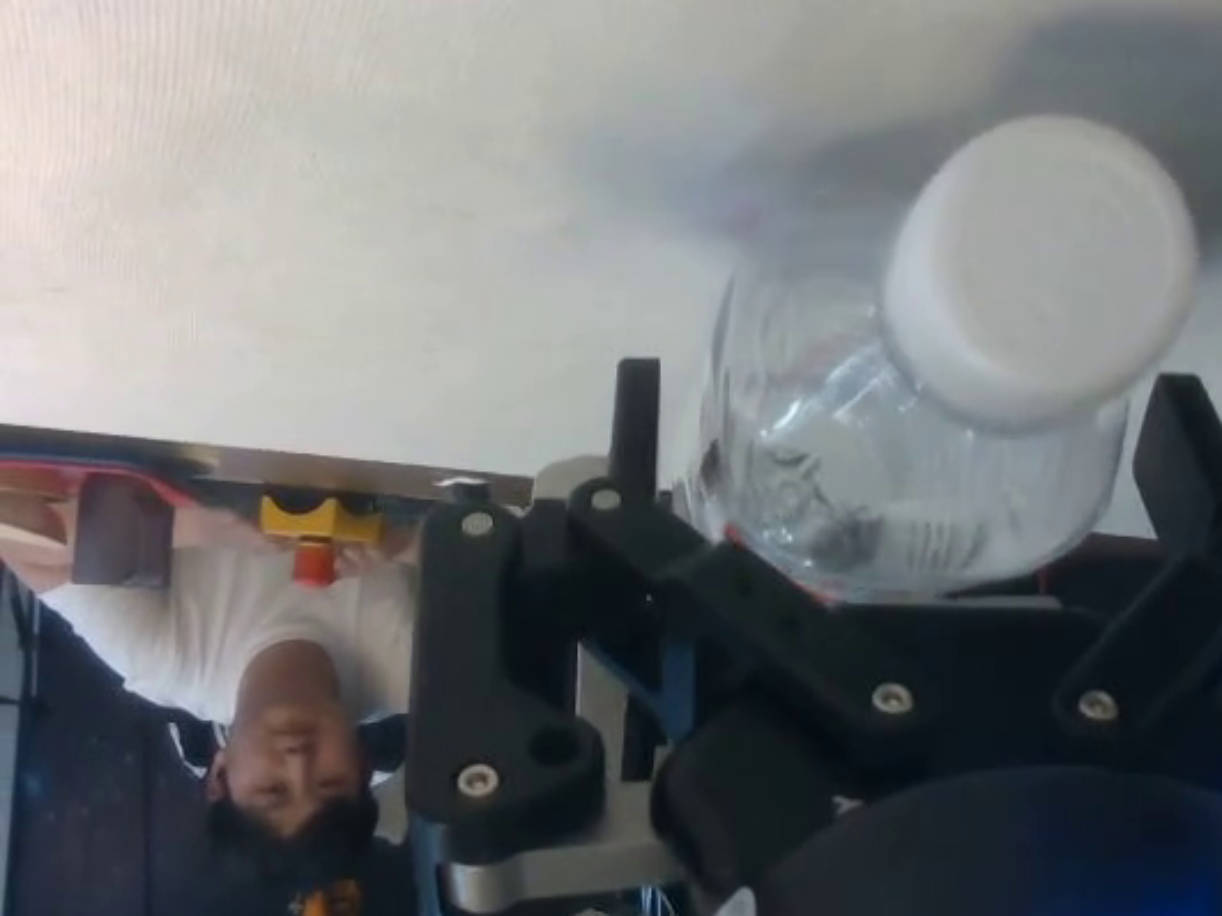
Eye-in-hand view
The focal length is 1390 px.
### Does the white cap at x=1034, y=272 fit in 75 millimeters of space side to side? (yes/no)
Yes

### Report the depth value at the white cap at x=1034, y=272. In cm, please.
15.1 centimeters

